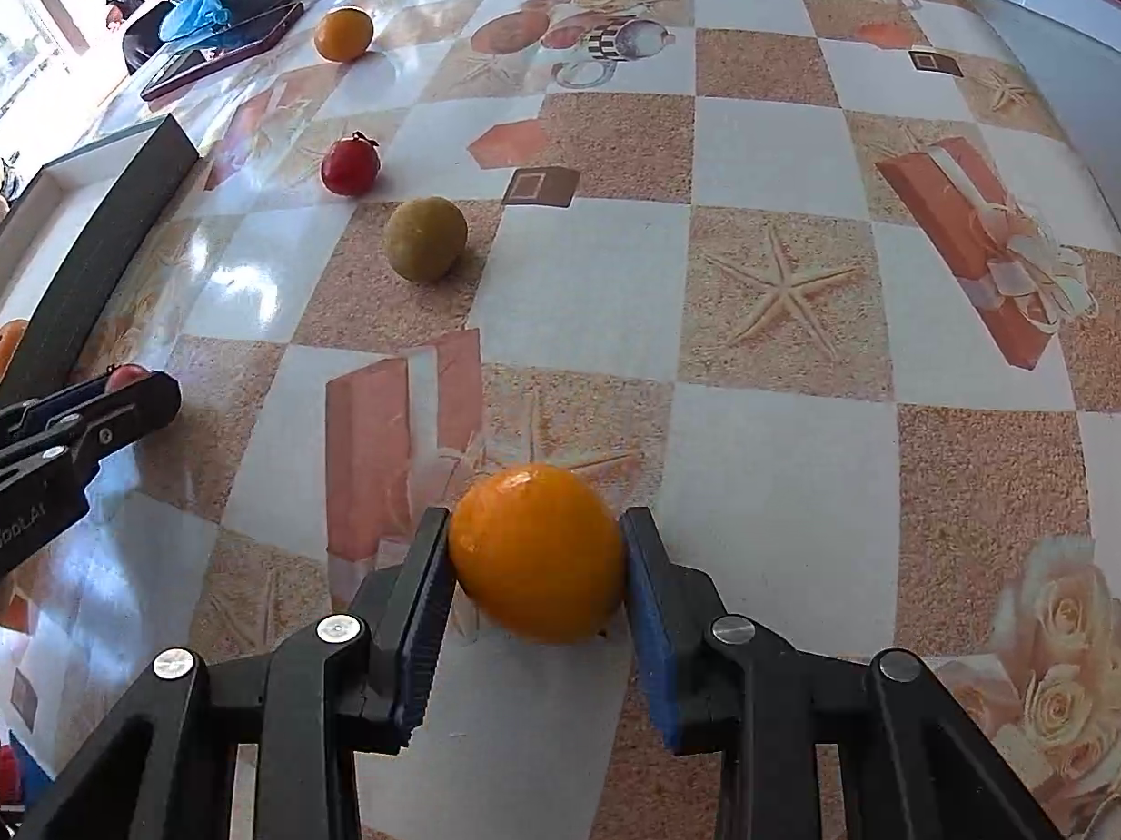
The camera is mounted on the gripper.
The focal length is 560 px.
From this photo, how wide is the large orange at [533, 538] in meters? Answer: 0.033 meters
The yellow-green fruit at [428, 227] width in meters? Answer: 0.027 meters
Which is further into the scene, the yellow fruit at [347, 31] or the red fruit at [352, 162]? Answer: The yellow fruit
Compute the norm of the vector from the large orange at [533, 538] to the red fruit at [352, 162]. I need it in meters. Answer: 0.160 meters
